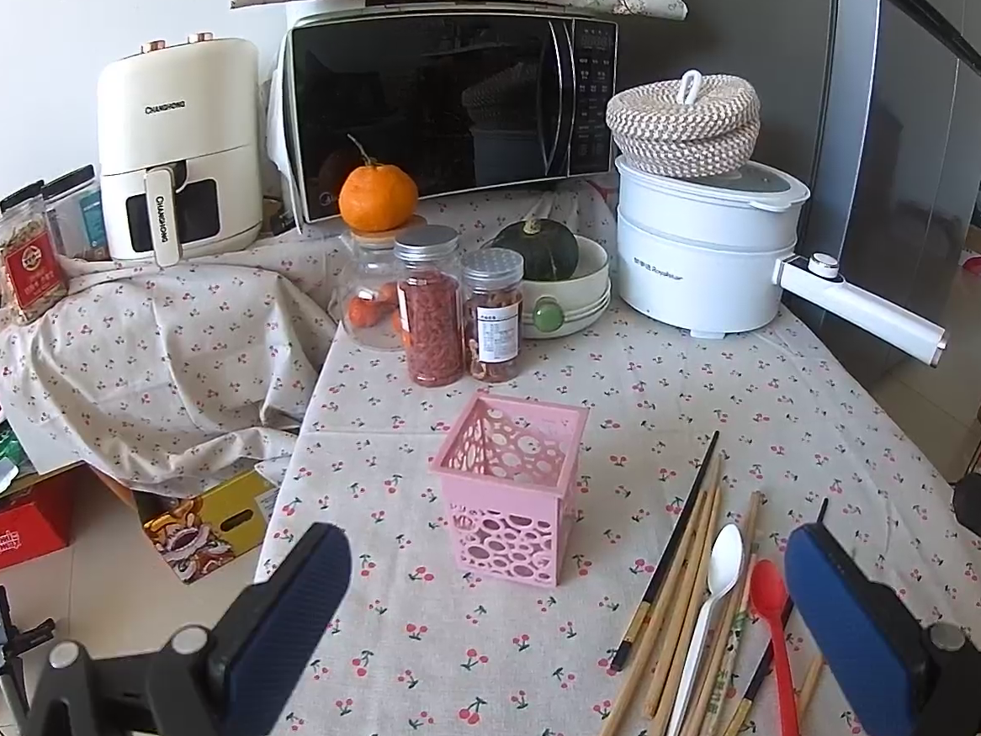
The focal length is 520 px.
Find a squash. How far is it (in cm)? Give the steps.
Location: (555, 275)
Endpoints: (512, 223), (572, 276)
Size in pixels = √((572 − 512)² + (276 − 223)²) = 80 px
Real size ≈ 9.1 cm
Distance = focal length × real size / size in pixels = 520 × 9.1 / 80 = 59.1 cm
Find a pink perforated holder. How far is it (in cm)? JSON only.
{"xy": [511, 495], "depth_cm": 27.3}
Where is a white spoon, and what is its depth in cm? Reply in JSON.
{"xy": [723, 563], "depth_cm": 33.1}
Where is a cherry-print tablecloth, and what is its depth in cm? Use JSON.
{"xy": [454, 696], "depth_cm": 25.4}
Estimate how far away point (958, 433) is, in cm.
94.2
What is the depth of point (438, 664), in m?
0.271
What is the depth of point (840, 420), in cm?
47.4
